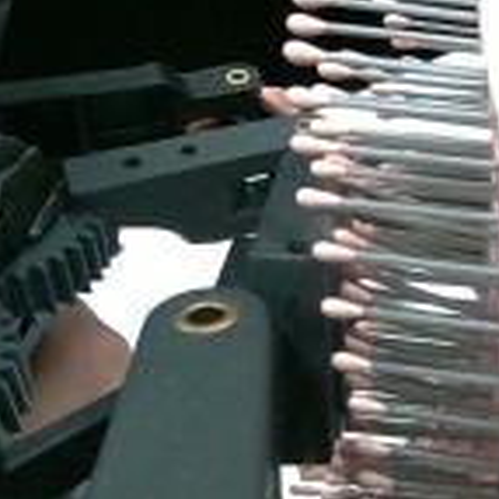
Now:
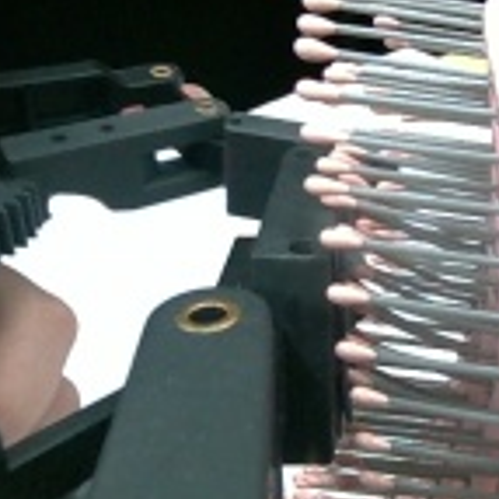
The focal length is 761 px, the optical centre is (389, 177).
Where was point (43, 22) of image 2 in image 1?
[101, 24]
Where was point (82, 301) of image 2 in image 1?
hidden
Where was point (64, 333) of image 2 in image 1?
hidden
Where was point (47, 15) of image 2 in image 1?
[104, 17]
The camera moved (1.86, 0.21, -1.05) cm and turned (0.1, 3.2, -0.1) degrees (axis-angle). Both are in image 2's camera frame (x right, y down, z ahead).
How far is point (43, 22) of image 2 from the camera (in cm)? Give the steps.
Match in image 1: (101, 24)
Lens distortion: small
Corrected for the turn = (101, 24) rotated by (-0.1, -3.2, 0.1) degrees = (52, 21)
Parallax in x = 52 - 43 = 9 px, too small to triangulate
Depth ≈ 111.3 cm
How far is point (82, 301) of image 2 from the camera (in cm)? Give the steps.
Match in image 1: hidden, so can't triangulate
Depth ≈ 38.4 cm
